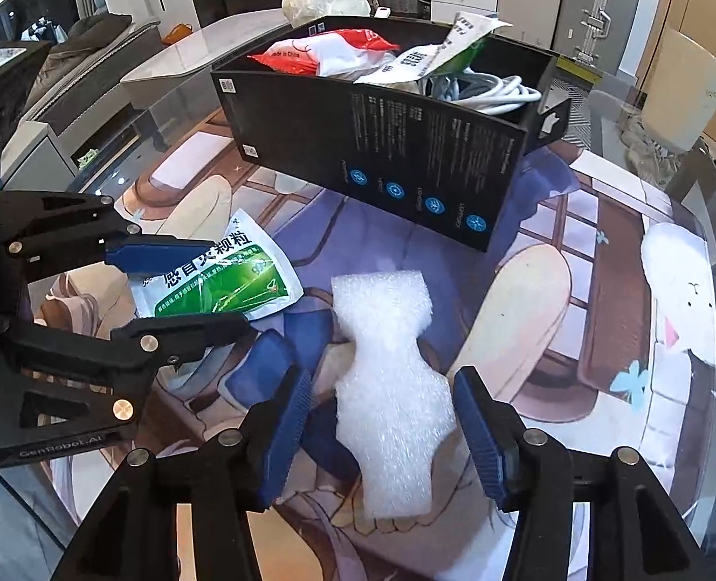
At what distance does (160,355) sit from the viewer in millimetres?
105

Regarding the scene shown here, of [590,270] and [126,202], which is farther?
[126,202]

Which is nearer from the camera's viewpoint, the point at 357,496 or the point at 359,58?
the point at 357,496

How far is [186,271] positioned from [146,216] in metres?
0.10

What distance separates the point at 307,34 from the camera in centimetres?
18.9

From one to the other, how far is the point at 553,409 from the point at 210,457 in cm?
12.8

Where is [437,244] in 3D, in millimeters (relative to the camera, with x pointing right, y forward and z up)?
(40, 161, 23)

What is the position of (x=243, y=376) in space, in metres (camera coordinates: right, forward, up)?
(-0.051, 0.137, -0.037)

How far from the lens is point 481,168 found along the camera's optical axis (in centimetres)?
11.8

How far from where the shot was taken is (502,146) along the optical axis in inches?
4.09

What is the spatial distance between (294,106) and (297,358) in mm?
121

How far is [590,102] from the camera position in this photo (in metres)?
1.00

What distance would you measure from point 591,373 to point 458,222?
0.316ft

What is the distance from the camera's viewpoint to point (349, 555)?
0.10 metres

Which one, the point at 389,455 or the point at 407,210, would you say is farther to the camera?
the point at 407,210

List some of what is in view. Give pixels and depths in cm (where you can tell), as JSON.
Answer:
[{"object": "white cable", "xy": [496, 92]}, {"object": "black box", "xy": [394, 152], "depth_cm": 13.7}, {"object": "printed mat", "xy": [610, 297], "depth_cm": 13.6}]

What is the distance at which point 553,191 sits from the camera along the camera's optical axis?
17.5 centimetres

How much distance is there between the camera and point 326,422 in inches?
4.89
